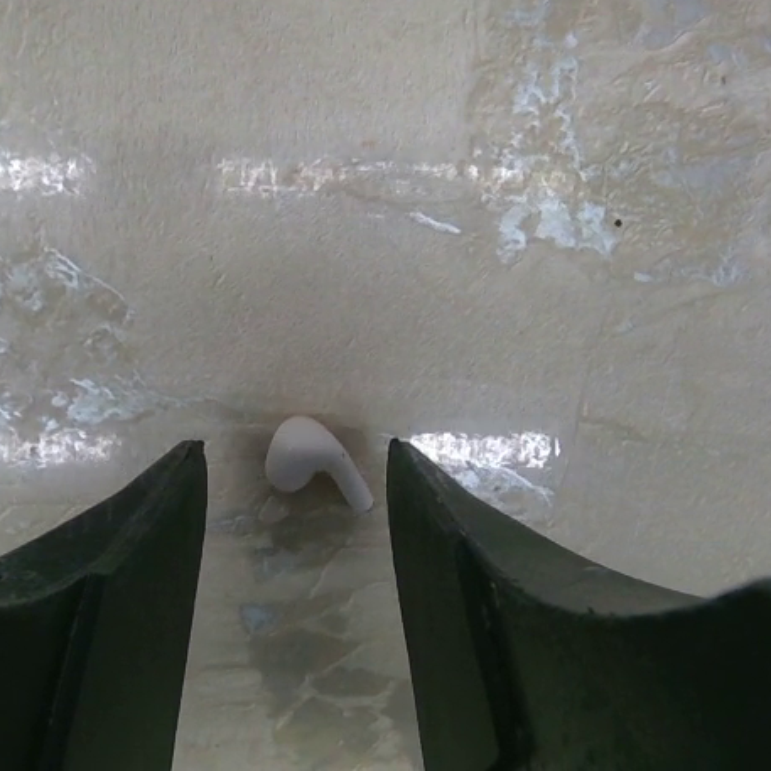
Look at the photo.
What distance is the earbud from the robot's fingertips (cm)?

Around 1.4 cm, I'd say.

